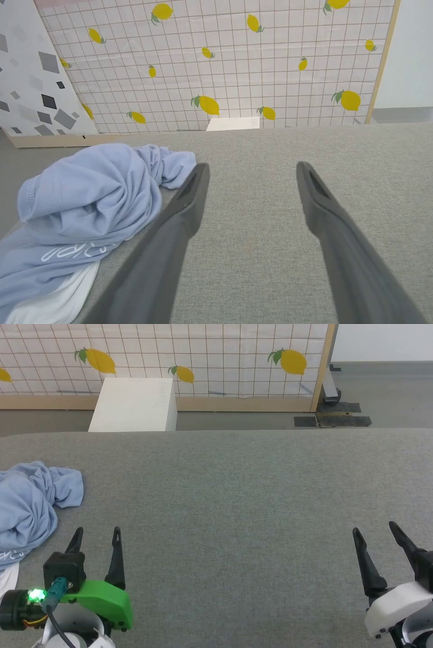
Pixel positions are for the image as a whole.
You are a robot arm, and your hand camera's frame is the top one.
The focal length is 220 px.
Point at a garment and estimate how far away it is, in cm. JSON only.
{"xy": [91, 193], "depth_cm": 20.7}
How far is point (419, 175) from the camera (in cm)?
29.5
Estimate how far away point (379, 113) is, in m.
1.107
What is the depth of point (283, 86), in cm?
87.9
